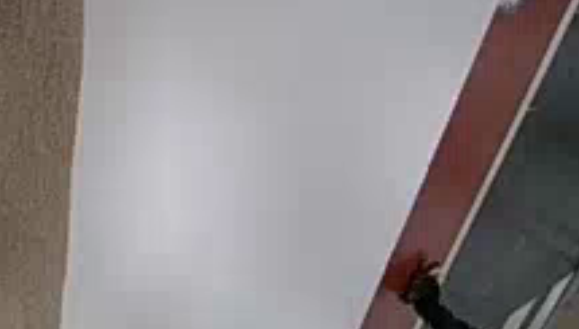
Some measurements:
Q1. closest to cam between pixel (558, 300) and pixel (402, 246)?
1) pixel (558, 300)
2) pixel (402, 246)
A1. 2)

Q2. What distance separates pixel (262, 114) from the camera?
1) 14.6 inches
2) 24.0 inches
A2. 1)

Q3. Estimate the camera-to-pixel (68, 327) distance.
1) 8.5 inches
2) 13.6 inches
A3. 2)

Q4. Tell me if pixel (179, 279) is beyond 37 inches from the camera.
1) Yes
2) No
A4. 2)

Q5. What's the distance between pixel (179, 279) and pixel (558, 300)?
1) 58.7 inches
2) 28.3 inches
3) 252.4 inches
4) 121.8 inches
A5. 3)

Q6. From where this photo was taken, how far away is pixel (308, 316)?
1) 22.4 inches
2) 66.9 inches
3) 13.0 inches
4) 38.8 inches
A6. 1)

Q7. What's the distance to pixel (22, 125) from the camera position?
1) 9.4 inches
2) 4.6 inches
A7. 1)

